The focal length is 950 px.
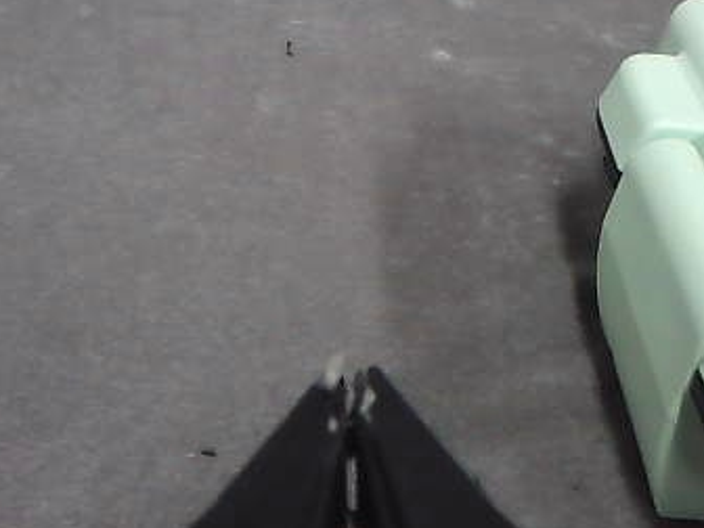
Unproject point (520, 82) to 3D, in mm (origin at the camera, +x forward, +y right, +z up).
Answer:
(441, 79, 85)

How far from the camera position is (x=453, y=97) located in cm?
42.4

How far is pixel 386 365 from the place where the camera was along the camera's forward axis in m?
0.29

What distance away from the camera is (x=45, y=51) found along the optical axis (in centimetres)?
41.8

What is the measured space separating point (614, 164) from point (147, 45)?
0.785 feet

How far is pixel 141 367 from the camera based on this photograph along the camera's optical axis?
28.0 cm

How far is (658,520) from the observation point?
256 mm

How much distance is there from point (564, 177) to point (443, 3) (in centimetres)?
16.8

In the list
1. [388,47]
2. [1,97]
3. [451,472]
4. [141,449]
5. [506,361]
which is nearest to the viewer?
[451,472]

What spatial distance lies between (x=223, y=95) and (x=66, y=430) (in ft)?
0.61

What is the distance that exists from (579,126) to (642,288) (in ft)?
0.58

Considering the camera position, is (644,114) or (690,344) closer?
(690,344)

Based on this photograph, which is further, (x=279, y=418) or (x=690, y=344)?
(x=279, y=418)

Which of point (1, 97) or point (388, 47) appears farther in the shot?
point (388, 47)

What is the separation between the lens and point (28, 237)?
0.32 m

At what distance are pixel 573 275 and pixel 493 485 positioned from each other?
99 millimetres

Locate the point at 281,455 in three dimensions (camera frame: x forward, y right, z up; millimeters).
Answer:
(98, -7, -19)

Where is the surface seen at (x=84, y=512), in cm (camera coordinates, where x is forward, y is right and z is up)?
(24.1, -6.5, -6.0)

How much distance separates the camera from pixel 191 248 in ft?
1.06

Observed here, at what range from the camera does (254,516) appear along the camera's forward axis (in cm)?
8.7

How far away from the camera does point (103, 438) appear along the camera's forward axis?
258 mm

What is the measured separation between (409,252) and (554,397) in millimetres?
75

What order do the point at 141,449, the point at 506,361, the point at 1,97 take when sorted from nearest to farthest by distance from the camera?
the point at 141,449 < the point at 506,361 < the point at 1,97
